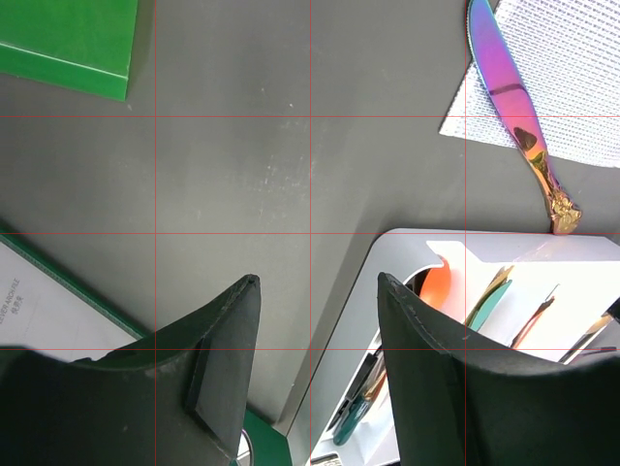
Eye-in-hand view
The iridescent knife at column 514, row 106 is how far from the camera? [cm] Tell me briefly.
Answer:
Maybe 21 centimeters.
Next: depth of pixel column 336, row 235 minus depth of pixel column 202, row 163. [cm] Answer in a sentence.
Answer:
My estimate is 5 centimeters.
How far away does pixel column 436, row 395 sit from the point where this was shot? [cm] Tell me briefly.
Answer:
Approximately 7 centimeters.
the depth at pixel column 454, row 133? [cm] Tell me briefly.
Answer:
About 21 centimeters.
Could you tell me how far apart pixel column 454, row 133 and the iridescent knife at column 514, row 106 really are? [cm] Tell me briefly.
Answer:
About 4 centimeters, straight-line.
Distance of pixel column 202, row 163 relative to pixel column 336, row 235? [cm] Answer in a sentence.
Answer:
I get 9 centimeters.
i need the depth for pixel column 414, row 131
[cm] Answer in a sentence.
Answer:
It's roughly 20 centimeters from the lens.
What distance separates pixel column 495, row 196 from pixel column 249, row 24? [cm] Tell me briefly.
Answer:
Close to 19 centimeters.
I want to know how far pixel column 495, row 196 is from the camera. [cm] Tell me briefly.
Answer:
About 25 centimeters from the camera.
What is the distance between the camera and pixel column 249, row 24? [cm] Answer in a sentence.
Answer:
It's about 14 centimeters away.
